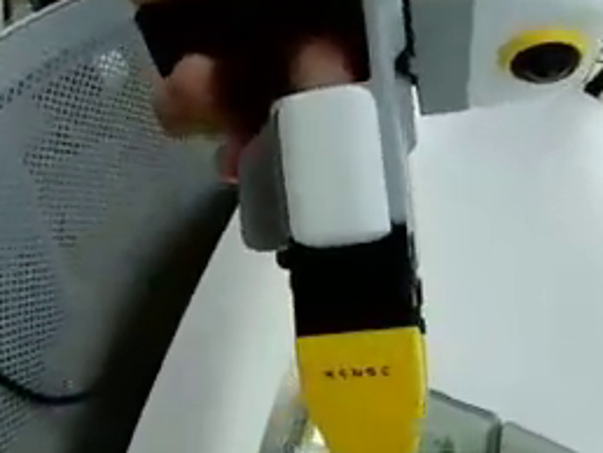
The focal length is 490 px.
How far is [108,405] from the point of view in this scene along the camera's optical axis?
26.8 centimetres

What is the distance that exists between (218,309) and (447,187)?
0.242 meters

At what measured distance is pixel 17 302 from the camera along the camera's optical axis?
0.206 m

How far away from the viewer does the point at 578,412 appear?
1.091ft

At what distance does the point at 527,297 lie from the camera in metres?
0.386

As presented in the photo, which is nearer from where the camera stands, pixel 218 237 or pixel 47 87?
pixel 47 87

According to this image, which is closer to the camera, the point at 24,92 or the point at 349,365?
the point at 349,365

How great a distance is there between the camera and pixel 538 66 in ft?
0.432

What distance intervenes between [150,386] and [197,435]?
5.4 centimetres

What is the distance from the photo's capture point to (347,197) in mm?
96

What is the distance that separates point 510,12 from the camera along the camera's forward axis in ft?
0.373

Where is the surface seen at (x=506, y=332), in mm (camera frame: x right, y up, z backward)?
(159, -80, -357)

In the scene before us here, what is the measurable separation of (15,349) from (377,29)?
0.209 meters

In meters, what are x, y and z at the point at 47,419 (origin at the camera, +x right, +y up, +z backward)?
(-0.139, -0.095, -0.226)

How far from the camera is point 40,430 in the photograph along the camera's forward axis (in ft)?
0.719

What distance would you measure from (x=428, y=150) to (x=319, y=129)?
0.383 metres

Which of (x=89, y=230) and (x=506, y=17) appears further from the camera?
(x=89, y=230)

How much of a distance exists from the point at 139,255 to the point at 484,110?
42.6 cm

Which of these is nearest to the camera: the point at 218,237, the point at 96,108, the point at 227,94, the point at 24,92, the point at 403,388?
the point at 403,388

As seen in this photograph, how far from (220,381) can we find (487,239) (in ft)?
0.859

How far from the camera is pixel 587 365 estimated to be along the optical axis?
0.364 m

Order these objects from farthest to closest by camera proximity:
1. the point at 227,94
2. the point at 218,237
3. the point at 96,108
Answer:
the point at 218,237
the point at 96,108
the point at 227,94

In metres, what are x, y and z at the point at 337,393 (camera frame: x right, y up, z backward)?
(0.007, -0.035, -0.099)
